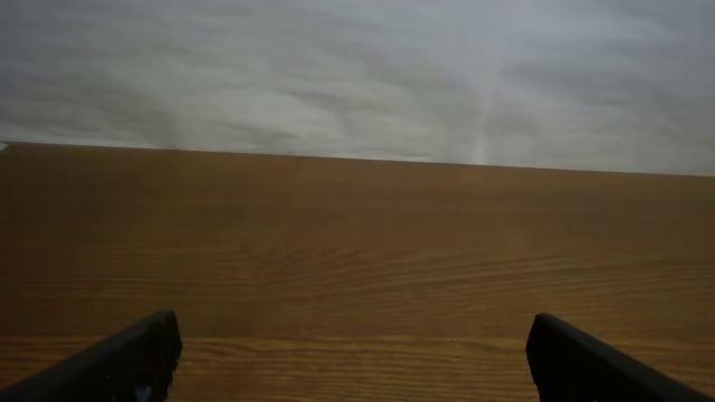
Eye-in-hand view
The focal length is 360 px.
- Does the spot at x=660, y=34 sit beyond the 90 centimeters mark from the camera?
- nope
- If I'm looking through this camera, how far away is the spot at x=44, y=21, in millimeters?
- approximately 529 millimeters
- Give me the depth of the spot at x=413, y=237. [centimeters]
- approximately 45.0 centimeters
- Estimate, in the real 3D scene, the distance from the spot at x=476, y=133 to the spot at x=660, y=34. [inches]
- approximately 12.3 inches
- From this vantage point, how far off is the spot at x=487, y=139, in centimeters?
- approximately 64.4 centimeters
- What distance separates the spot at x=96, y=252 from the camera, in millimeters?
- approximately 385 millimeters
